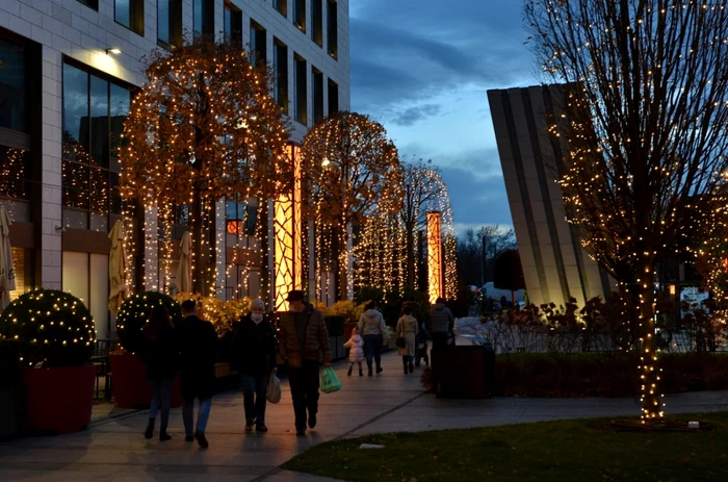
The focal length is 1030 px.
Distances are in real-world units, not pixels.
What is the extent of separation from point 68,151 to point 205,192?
223 inches

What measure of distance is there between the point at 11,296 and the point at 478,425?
1466 centimetres

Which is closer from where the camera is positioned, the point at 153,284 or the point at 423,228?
the point at 153,284

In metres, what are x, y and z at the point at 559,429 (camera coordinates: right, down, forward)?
(2.53, 2.44, 13.34)

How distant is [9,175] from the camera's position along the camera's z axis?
82.6 ft

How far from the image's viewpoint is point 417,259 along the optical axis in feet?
224

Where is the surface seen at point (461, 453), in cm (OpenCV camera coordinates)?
(108, 235, 1141)

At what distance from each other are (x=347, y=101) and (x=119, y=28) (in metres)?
25.2

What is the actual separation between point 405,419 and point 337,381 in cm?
158

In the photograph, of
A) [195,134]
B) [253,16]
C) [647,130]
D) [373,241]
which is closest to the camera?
[647,130]

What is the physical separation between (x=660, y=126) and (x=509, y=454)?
4.59m

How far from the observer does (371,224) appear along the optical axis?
2127 inches

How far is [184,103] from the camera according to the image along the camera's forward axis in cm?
2347

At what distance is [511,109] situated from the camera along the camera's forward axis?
48.0 m

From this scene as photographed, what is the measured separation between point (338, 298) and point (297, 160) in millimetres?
13053

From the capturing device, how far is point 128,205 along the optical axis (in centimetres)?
3045

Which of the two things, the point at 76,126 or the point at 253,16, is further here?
the point at 253,16

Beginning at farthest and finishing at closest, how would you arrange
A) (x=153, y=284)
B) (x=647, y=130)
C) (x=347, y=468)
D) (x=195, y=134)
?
(x=153, y=284) > (x=195, y=134) > (x=647, y=130) > (x=347, y=468)

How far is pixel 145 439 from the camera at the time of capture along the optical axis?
1327 centimetres

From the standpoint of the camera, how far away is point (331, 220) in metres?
36.2

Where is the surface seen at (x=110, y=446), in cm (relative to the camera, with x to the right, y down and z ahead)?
(-315, 255, 1278)

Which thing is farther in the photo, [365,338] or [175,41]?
[175,41]

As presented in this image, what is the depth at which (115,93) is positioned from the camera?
30.2 m
